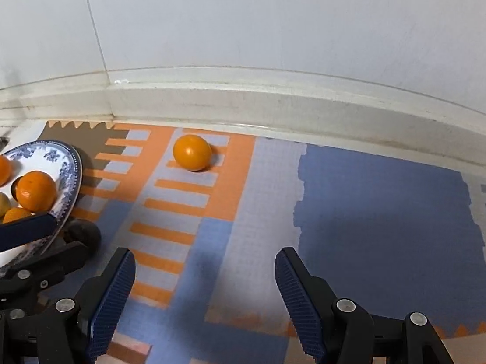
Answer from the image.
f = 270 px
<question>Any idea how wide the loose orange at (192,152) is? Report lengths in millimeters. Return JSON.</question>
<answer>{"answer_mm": 37}</answer>
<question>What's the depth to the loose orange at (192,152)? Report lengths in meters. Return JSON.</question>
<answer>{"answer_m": 0.228}</answer>
